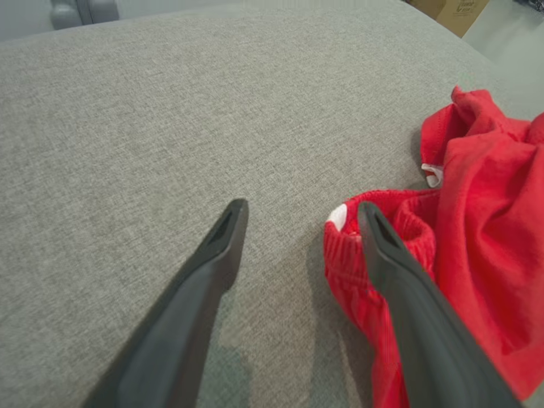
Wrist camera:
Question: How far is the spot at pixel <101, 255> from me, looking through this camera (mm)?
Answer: Roughly 116 mm from the viewpoint.

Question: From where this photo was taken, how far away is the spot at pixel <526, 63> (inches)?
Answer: Roughly 54 in.

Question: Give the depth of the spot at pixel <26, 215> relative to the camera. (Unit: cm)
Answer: I'd estimate 12 cm.

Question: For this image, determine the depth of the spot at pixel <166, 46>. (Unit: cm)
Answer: Looks like 19 cm.

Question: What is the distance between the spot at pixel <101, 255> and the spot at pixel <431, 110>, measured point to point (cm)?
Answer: It comes to 25 cm.

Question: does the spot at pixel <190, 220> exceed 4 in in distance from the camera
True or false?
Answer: True

